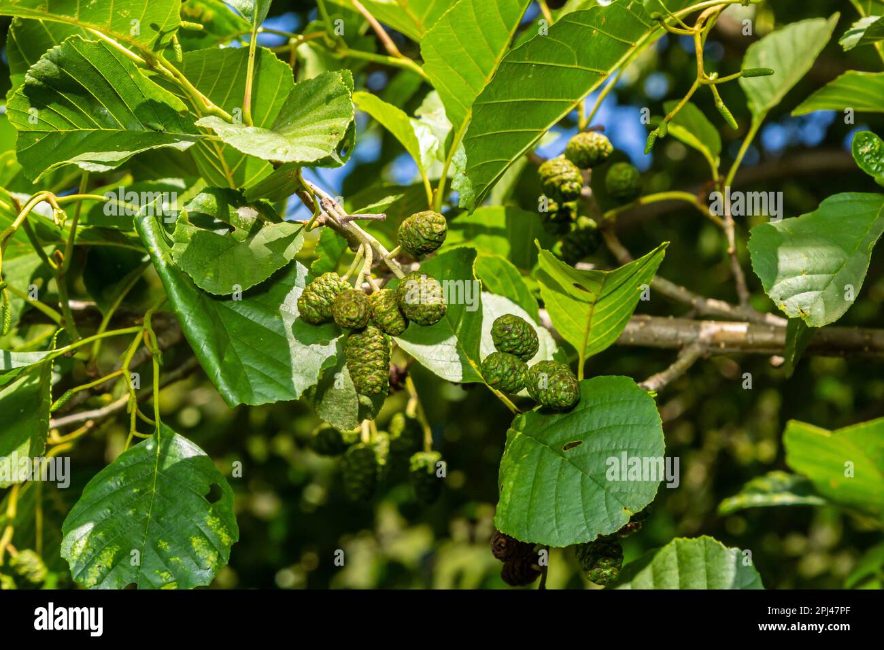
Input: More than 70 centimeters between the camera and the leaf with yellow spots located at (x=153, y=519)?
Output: nope
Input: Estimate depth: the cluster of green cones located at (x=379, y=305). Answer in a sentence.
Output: The range from the camera to the cluster of green cones located at (x=379, y=305) is 31.6 centimeters.
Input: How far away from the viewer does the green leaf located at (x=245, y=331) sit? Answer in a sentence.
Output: The green leaf located at (x=245, y=331) lies at roughly 31.8 centimeters from the camera.
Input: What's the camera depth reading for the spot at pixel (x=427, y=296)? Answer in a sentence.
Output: The z-distance from the camera to the spot at pixel (x=427, y=296) is 31.3 centimeters.
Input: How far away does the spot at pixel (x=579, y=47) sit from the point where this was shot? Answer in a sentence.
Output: From where the picture was taken, the spot at pixel (x=579, y=47) is about 32.5 centimeters away.
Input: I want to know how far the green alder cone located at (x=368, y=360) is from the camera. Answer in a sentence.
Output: The depth at the green alder cone located at (x=368, y=360) is 31.5 centimeters.
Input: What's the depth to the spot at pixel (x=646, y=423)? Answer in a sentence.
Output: The spot at pixel (x=646, y=423) lies at roughly 31.3 centimeters from the camera.
